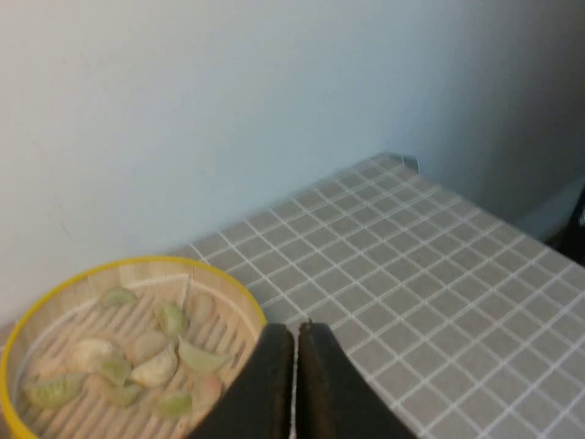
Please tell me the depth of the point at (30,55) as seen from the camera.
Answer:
Somewhere near 20.2 in.
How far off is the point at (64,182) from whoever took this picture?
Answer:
The point at (64,182) sits about 23.8 in away.
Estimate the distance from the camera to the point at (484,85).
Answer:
I'd estimate 45.8 in.
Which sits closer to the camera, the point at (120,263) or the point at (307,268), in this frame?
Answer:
Should be the point at (120,263).
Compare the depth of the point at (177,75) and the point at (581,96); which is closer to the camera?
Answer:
The point at (177,75) is closer.
